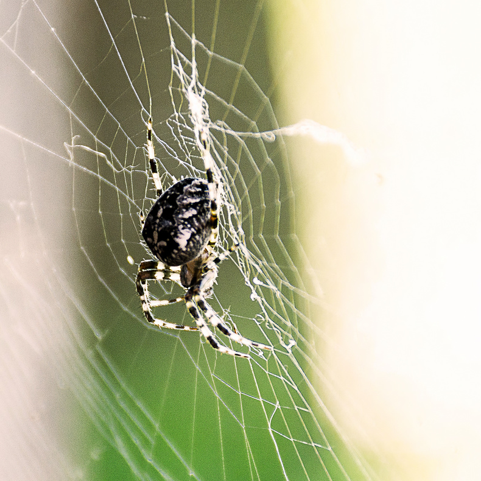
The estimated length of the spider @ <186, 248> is 30mm.
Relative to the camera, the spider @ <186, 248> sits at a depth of 81mm.
